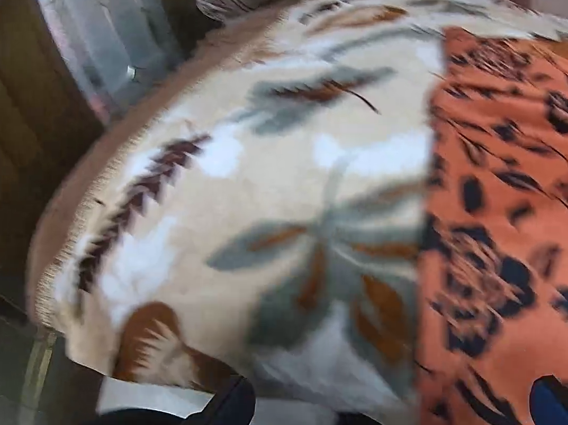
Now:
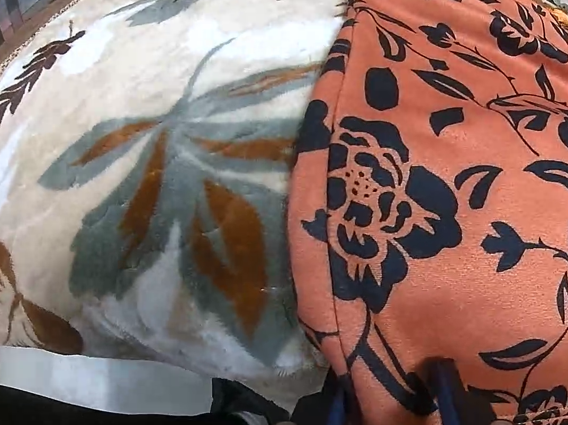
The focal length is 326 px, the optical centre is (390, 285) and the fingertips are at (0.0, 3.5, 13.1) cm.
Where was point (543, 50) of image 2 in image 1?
out of view
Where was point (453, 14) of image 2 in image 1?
[516, 109]
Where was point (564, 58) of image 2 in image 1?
out of view
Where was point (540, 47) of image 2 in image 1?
out of view
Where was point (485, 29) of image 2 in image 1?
[543, 117]
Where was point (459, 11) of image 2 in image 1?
[520, 105]
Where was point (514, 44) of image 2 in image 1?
out of view
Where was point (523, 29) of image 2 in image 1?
out of view
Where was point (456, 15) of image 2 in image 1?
[518, 109]
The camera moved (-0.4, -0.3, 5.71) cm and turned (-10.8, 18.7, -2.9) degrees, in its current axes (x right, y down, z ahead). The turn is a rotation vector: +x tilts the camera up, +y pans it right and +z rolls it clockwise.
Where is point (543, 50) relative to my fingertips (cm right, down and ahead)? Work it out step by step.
In image 1: out of view, so can't triangulate
Depth ≈ 16.0 cm
Right of the camera ≈ 10.4 cm
Down from the camera ≈ -16.0 cm
Offset = (right, down, depth) - fingertips = (10.4, -16.0, 16.0) - (0.0, 3.5, 13.1) = (10.4, -19.5, 2.9) cm
Is that point where the fingertips would close? no
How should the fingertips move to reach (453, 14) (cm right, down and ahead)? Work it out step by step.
In image 1: (516, 109)
Lens distortion: too large to triangulate
Depth ≈ 14.9 cm
Right of the camera ≈ 4.0 cm
Down from the camera ≈ -17.1 cm
Offset = (right, down, depth) - fingertips = (4.0, -17.1, 14.9) - (0.0, 3.5, 13.1) = (4.0, -20.6, 1.8) cm
Is that point where the fingertips would close? no
